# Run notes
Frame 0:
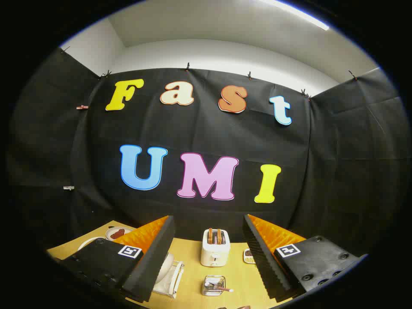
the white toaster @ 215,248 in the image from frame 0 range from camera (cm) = 44.5
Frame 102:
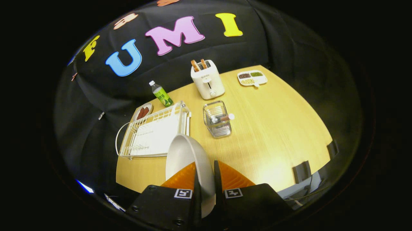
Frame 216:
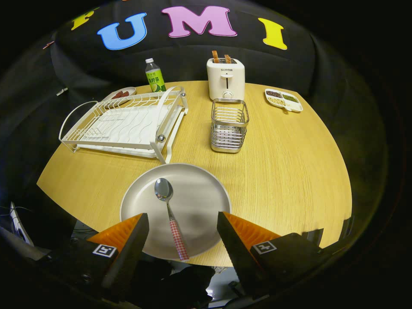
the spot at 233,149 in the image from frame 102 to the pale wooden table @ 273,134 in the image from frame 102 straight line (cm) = 13.9
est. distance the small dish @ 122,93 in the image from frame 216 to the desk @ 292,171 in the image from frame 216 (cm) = 81.0
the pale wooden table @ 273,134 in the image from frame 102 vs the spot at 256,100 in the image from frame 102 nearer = pale wooden table @ 273,134 in the image from frame 102
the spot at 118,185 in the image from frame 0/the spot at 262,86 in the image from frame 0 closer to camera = spot at 118,185 in the image from frame 0
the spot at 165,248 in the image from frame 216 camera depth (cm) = 16.9
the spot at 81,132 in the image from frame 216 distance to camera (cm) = 40.9
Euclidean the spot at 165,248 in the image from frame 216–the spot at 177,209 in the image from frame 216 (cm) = 8.4
